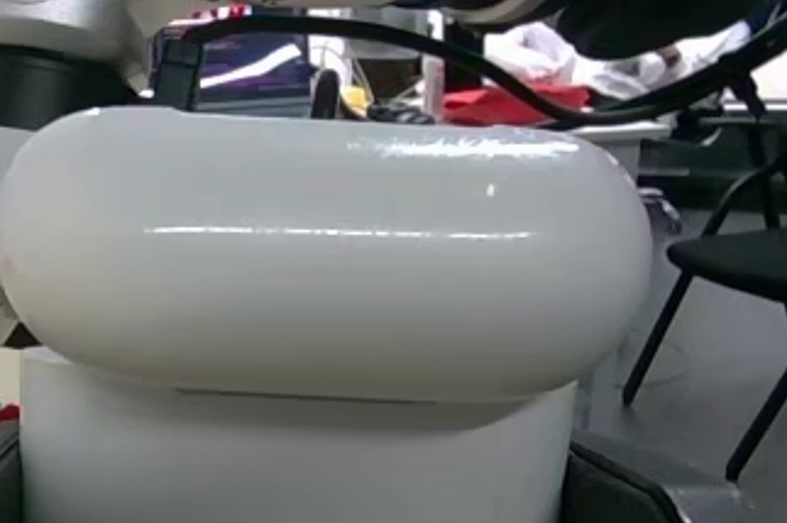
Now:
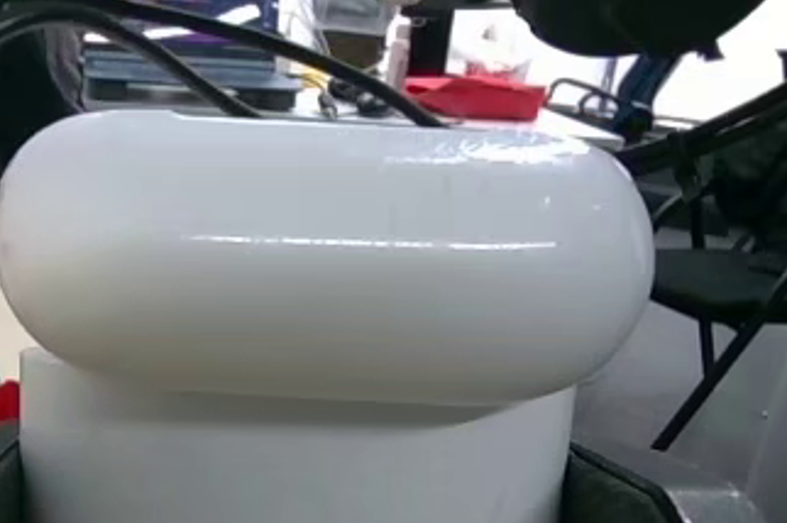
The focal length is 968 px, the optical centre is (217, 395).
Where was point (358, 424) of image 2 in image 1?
moved
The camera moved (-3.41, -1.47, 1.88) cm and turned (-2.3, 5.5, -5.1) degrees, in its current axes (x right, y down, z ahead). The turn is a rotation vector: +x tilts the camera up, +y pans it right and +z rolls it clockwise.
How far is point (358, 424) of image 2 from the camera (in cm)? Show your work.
In image 1: it moved, so can't triangulate
Depth by eye ≈ 8.4 cm
